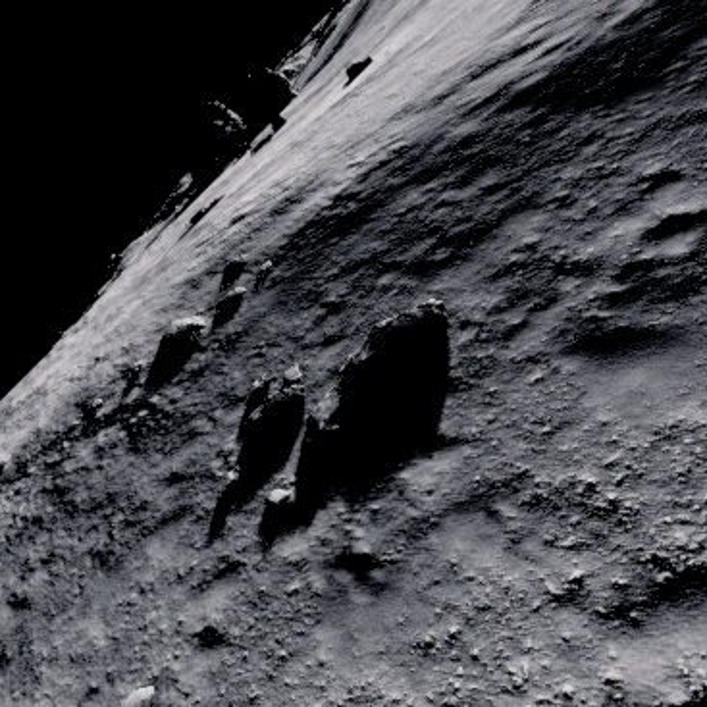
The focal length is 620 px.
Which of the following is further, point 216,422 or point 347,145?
point 347,145

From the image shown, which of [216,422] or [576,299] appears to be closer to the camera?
[576,299]

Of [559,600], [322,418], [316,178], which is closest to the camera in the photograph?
[559,600]

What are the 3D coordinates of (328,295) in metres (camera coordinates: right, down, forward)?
(-0.62, -1.27, 13.43)

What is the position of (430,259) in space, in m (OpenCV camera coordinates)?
(1.35, -1.77, 11.87)

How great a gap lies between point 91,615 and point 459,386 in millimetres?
7450

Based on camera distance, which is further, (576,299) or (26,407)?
(26,407)

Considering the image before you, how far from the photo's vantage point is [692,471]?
20.6 feet

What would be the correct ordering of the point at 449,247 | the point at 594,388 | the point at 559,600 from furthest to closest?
the point at 449,247 > the point at 594,388 > the point at 559,600

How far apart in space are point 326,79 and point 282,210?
5319 cm

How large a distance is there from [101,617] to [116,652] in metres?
1.06

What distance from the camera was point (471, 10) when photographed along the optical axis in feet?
76.4

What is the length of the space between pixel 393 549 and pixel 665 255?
4.95 m

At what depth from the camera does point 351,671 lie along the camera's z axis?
6.85 meters

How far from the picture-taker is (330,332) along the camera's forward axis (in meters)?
12.3

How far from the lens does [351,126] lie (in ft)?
71.1

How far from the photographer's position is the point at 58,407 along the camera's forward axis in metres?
20.5

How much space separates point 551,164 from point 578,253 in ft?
9.38

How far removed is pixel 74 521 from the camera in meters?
13.2

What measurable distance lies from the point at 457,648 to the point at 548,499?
1823mm

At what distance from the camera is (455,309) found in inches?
404

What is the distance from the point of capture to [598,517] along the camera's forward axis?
652 cm

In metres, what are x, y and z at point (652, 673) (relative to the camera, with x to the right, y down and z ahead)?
(2.32, 2.54, 5.31)
